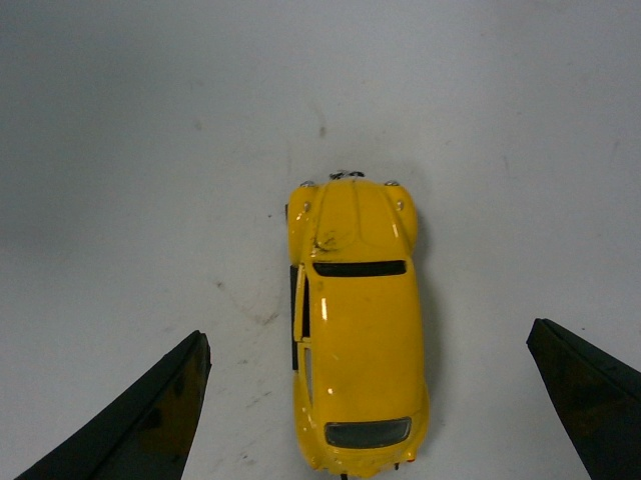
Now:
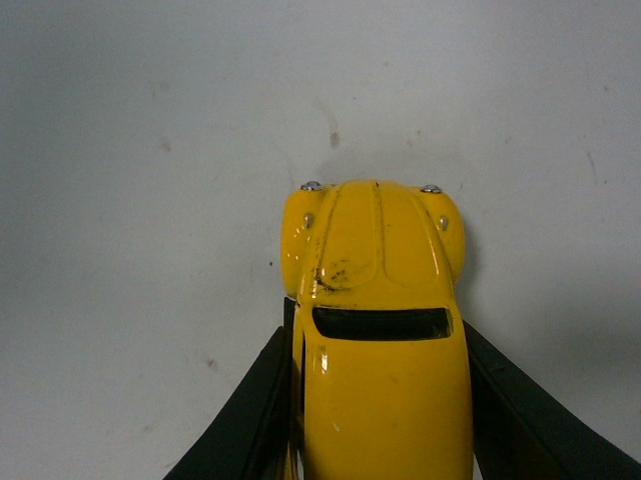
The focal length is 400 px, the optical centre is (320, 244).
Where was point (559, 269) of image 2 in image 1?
[478, 236]
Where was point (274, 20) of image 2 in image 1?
[284, 43]
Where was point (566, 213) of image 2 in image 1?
[486, 197]
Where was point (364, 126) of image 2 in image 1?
[344, 124]
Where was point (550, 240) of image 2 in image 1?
[473, 215]
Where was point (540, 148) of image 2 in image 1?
[470, 150]
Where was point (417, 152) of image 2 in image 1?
[382, 146]
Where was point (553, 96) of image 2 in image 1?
[482, 115]
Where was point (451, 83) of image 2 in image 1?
[409, 99]
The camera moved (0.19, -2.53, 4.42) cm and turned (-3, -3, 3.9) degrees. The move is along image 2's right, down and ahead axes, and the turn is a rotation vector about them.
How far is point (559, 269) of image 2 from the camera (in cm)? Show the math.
Match in image 1: (478, 236)
Lens distortion: small
Corrected for the turn = (478, 236) rotated by (3, 3, -3.9) degrees = (502, 203)
Parallax in y = 203 − 269 = -66 px
Pixels from centre = 203 − 244 = -41 px
Depth = (focal length × move down − pixels from centre × move ahead) / parallax = (400 × (-2.53) − (-41) × 4.42) / (-66) = (-1012 − (-181.22)) / (-66) = -830.78 / (-66) = 12.6 cm
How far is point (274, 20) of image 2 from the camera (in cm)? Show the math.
Match in image 1: (284, 43)
Lens distortion: small
Corrected for the turn = (284, 43) rotated by (3, 3, -3.9) degrees = (290, 19)
Parallax in x = 290 − 274 = 16 px
Pixels from centre = 290 − 320 = -30 px
Depth = (focal length × move right − pixels from centre × move ahead) / parallax = (400 × 0.19 − (-30) × 4.42) / 16 = (76 − (-132.6)) / 16 = 208.6 / 16 = 13.0 cm
